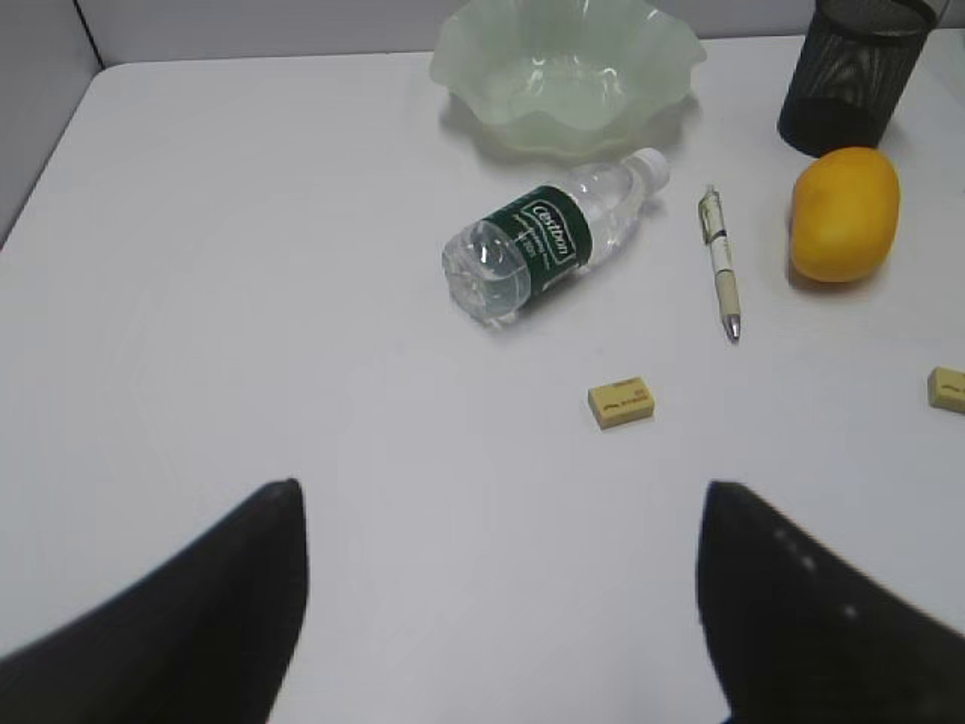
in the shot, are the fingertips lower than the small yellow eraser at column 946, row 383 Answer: yes
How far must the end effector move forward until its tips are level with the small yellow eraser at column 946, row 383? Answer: ~11.2 inches
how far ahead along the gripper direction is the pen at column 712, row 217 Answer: ~16.3 inches
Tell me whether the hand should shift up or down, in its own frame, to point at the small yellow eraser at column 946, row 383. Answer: down
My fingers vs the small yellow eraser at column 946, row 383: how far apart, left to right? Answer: right: 10.0 inches
